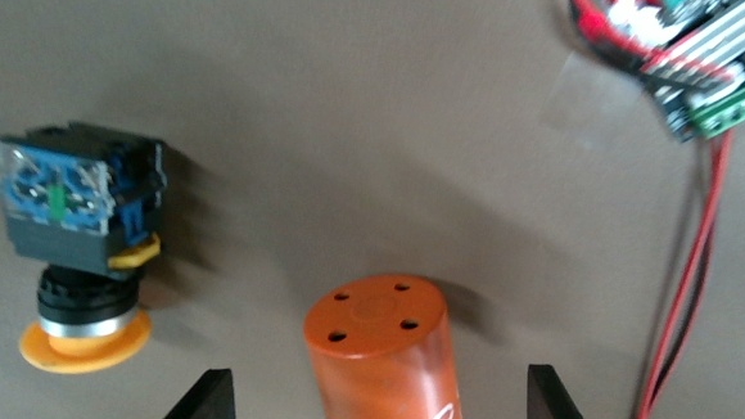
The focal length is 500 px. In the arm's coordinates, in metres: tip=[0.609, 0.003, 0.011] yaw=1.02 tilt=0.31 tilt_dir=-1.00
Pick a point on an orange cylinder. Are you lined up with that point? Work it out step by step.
Orange cylinder: at (385, 383)
Going straight down, the gripper lands at: (383, 377)
Offset right in the image ≈ 0.006 m
Offset up in the image ≈ 0.014 m
Image right, in the arm's axes = (cos(yaw), sin(yaw)) = (cos(1.02), sin(1.02)) = (0.523, 0.852)
Image up, in the arm's axes = (-sin(yaw), cos(yaw)) = (-0.852, 0.523)
Move = offset right * image right + offset up * image up = 0.006 * (0.523, 0.852) + 0.014 * (-0.852, 0.523) = (-0.009, 0.012) m
Target = tip + move = (0.609, 0.003) + (-0.009, 0.012) = (0.600, 0.015) m
Distance to move = sqrt((-0.009)^2 + 0.012^2) = 0.015 m
Lined up (within 0.02 m)? 0.015 < 0.02, so yes
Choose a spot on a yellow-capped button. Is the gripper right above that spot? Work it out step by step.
Yellow-capped button: at (80, 242)
Going straight down, the gripper lands at: (383, 377)
Offset right in the image ≈ -0.093 m
Offset up in the image ≈ 0.048 m
Image right, in the arm's axes = (cos(yaw), sin(yaw)) = (cos(1.02), sin(1.02)) = (0.523, 0.852)
Image up, in the arm's axes = (-sin(yaw), cos(yaw)) = (-0.852, 0.523)
Move = offset right * image right + offset up * image up = -0.093 * (0.523, 0.852) + 0.048 * (-0.852, 0.523) = (-0.090, -0.054) m
Target = tip + move = (0.609, 0.003) + (-0.090, -0.054) = (0.519, -0.051) m
Distance to move = sqrt((-0.090)^2 + (-0.054)^2) = 0.105 m
Lined up (within 0.02 m)? 0.105 >= 0.02, so no
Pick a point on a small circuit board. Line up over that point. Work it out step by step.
Small circuit board: at (713, 36)
Going straight down, the gripper lands at: (383, 377)
Offset right in the image ≈ 0.087 m
Offset up in the image ≈ 0.106 m
Image right, in the arm's axes = (cos(yaw), sin(yaw)) = (cos(1.02), sin(1.02)) = (0.523, 0.852)
Image up, in the arm's axes = (-sin(yaw), cos(yaw)) = (-0.852, 0.523)
Move = offset right * image right + offset up * image up = 0.087 * (0.523, 0.852) + 0.106 * (-0.852, 0.523) = (-0.045, 0.130) m
Target = tip + move = (0.609, 0.003) + (-0.045, 0.130) = (0.564, 0.133) m
Distance to move = sqrt((-0.045)^2 + 0.130^2) = 0.138 m
Lined up to begin with (within 0.02 m)? 0.138 >= 0.02, so no
